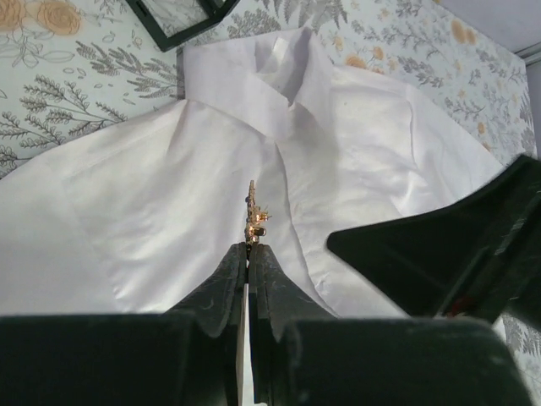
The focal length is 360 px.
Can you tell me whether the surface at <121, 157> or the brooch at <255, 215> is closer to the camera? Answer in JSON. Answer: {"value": "brooch at <255, 215>"}
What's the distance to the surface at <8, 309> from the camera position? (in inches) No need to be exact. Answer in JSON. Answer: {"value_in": 8}
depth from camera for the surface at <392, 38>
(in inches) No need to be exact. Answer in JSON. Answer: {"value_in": 20}
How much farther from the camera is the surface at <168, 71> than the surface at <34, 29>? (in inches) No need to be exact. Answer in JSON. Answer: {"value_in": 2}
